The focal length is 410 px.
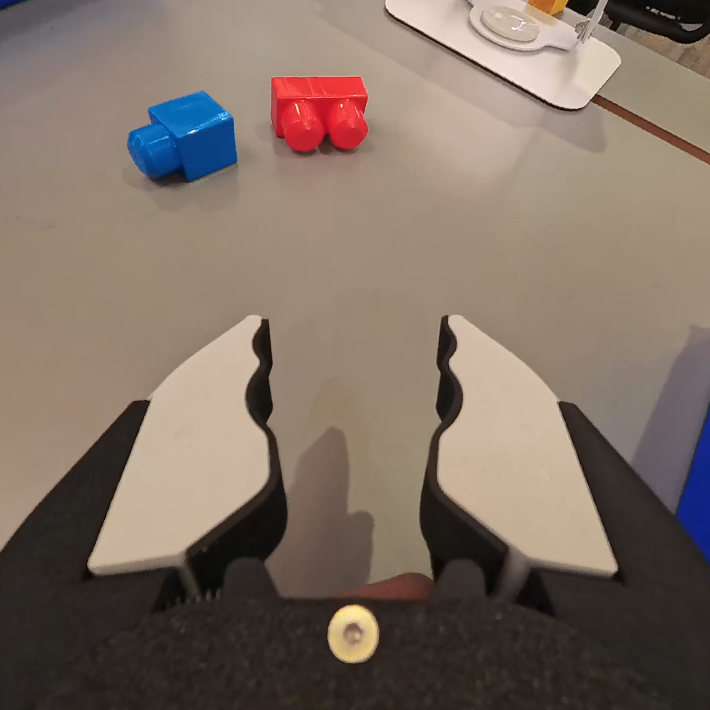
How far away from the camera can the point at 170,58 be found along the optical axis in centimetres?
31.4

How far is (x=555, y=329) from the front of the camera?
25.1 cm

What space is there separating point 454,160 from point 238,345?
27.5 cm

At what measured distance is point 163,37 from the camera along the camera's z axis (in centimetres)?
32.6

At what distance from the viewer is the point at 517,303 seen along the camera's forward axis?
256 millimetres

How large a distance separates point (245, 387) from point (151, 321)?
14.3cm

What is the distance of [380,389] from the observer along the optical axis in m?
0.214

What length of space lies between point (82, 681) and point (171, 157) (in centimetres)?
26.0

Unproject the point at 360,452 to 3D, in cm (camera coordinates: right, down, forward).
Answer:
(0.3, 4.6, 19.7)

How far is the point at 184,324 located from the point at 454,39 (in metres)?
0.390

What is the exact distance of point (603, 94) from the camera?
0.401 metres

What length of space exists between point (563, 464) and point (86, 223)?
0.263 m

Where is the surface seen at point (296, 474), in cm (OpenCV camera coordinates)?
(-2.7, 5.4, 18.8)

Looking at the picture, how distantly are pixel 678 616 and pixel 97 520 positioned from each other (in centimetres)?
8.5

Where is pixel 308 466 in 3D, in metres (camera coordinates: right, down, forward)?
(-0.021, 0.051, 0.190)

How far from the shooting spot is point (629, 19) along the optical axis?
1370 mm

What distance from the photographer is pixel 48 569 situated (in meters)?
0.060

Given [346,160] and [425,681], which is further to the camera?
[346,160]

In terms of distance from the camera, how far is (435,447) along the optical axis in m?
0.080
